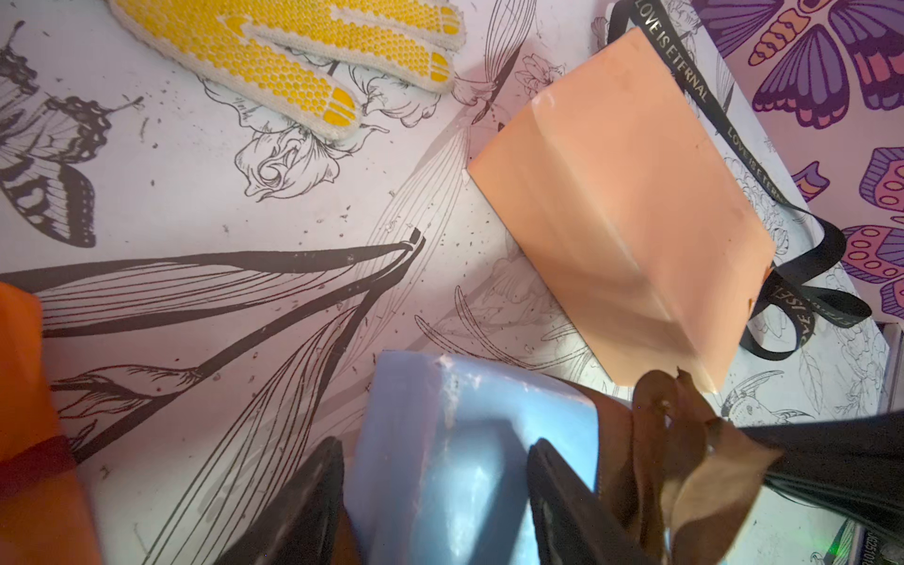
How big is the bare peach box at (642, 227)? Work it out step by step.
True size ≈ 16.6 cm
Endpoints: (546, 89), (732, 358)
Apparent size = √((732 - 546)² + (358 - 89)²) = 327 px
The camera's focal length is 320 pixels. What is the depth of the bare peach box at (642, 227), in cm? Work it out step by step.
Depth = focal length · true size / apparent size = 320 · 16.6 / 327 = 16.2 cm
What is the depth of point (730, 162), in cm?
33.8
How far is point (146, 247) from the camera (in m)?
0.13
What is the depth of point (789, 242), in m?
0.35
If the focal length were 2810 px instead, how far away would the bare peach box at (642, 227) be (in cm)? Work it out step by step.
Depth = focal length · true size / apparent size = 2810 · 16.6 / 327 = 142.6 cm
